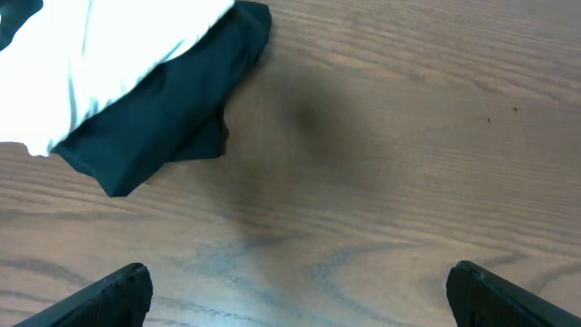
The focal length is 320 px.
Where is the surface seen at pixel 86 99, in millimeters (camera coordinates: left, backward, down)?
(132, -208, -41)

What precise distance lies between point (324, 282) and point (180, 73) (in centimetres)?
21.5

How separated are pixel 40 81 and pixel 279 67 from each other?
0.215m

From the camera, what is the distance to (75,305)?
67mm

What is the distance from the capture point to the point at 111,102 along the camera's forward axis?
22.4cm

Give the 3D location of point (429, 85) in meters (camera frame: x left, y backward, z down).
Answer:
(-0.157, -0.351, -0.088)

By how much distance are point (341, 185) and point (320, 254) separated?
0.070 m

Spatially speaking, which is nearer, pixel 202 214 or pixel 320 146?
pixel 202 214

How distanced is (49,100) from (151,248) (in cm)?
14.8

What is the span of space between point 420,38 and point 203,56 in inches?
10.26

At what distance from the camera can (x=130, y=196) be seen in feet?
0.980

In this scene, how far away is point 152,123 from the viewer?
0.236 metres

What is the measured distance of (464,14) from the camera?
38.4cm

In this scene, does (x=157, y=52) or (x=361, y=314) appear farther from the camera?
(x=361, y=314)

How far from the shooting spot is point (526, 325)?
2.47 inches

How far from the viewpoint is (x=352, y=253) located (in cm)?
29.5

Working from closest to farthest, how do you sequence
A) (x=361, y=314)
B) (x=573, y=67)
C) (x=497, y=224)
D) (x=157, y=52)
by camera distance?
(x=157, y=52)
(x=361, y=314)
(x=497, y=224)
(x=573, y=67)

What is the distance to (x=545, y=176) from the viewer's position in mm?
329

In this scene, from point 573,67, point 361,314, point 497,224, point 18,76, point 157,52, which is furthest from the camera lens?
point 573,67

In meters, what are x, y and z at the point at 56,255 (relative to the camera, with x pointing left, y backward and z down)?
(0.204, -0.280, 0.081)

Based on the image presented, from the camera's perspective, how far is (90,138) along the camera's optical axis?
0.754 ft

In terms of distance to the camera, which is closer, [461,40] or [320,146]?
[320,146]

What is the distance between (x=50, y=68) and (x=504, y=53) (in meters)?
0.446
